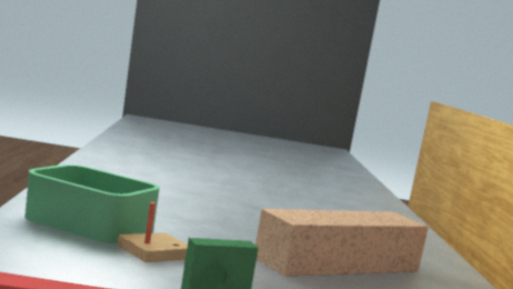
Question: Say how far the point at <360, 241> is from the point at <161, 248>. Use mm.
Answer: 246

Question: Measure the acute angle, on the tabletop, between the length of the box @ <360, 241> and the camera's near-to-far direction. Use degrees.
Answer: 57

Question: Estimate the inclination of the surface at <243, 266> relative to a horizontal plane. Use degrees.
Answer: 90

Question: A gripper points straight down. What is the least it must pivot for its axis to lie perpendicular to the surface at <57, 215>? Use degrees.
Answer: 90

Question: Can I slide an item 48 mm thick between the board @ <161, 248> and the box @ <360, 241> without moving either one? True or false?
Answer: True.

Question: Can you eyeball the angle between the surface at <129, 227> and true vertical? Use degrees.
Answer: 0

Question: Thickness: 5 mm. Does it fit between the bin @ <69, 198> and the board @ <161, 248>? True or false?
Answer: True.

